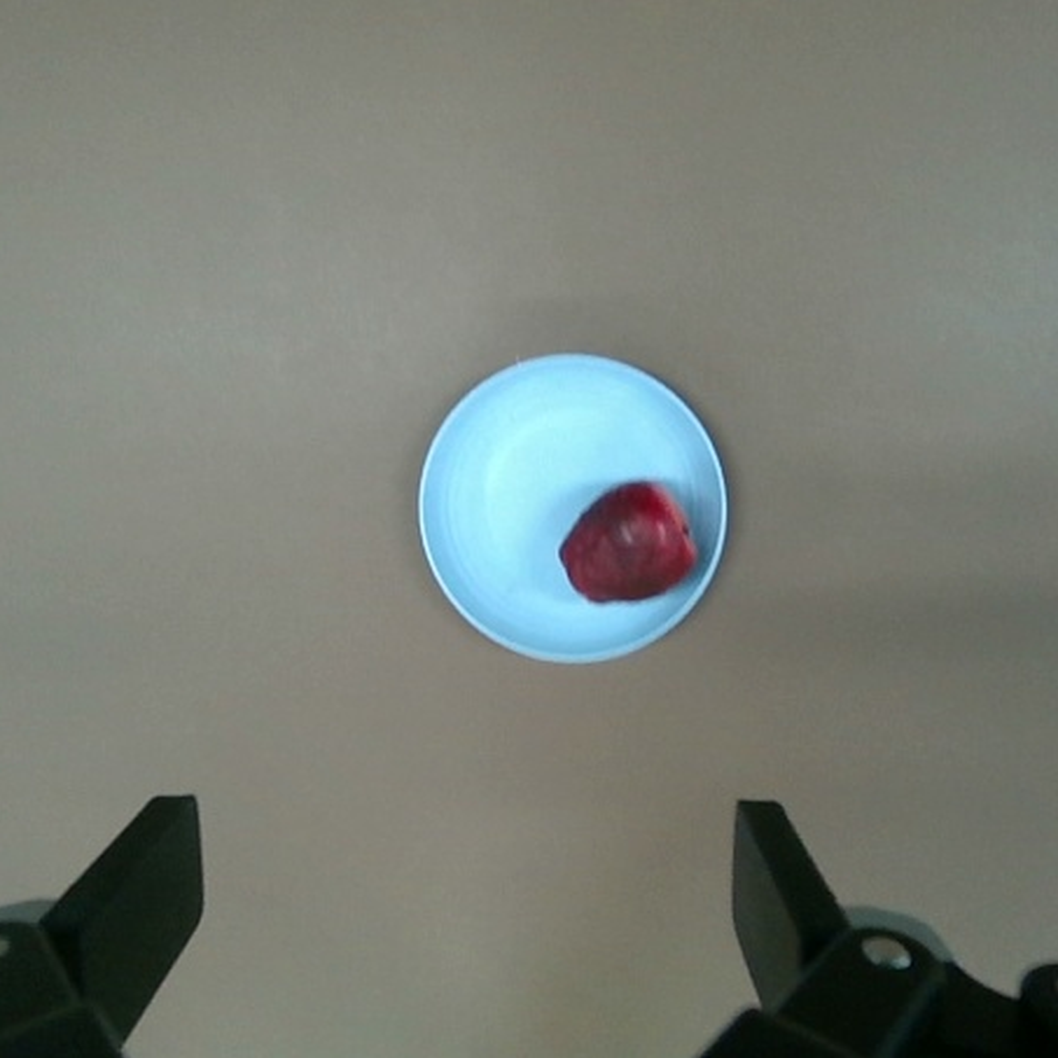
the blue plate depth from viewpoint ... 23.5 inches
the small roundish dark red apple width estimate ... 3.2 inches
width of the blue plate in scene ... 7.7 inches
